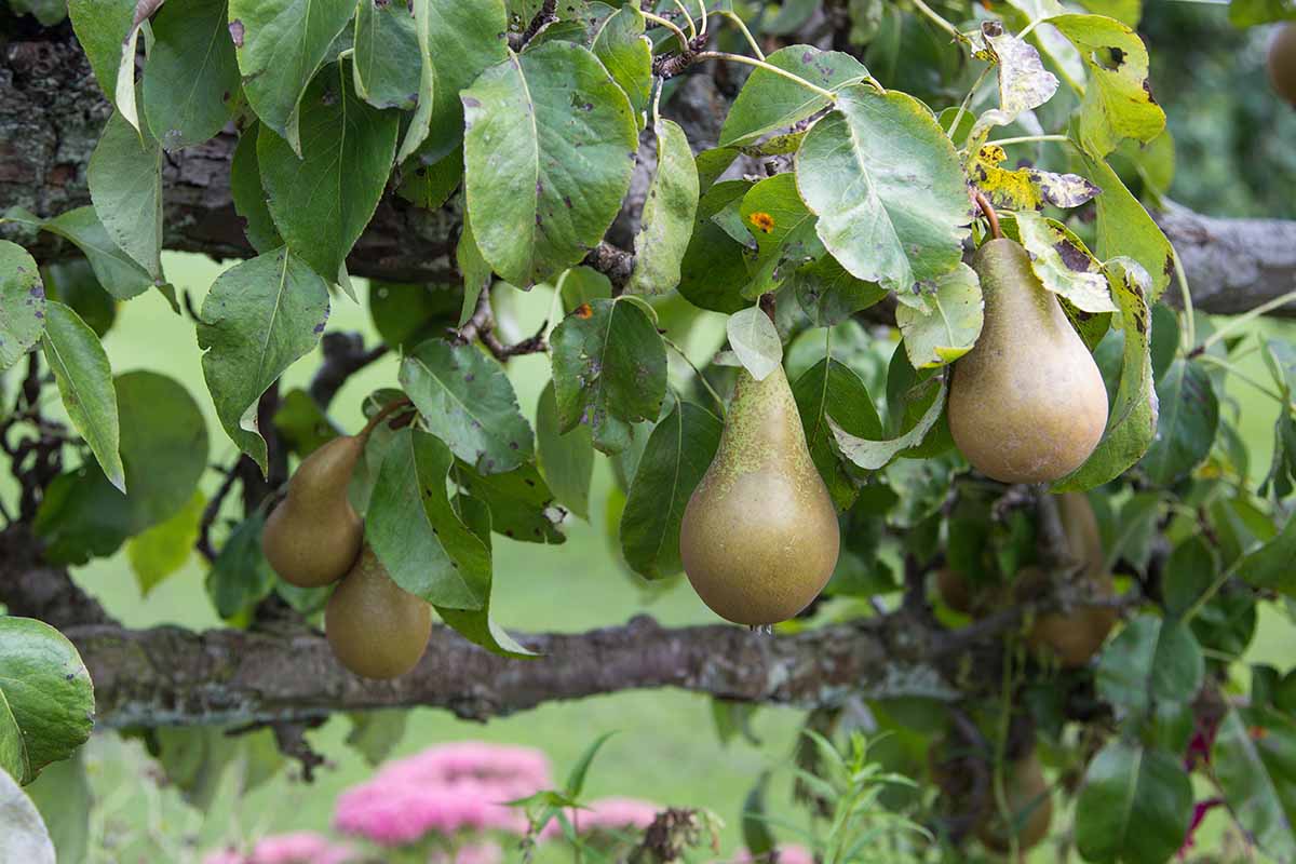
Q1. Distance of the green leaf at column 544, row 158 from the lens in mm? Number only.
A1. 844

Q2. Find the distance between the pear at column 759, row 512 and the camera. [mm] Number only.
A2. 881

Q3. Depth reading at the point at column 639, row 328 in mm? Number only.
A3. 942

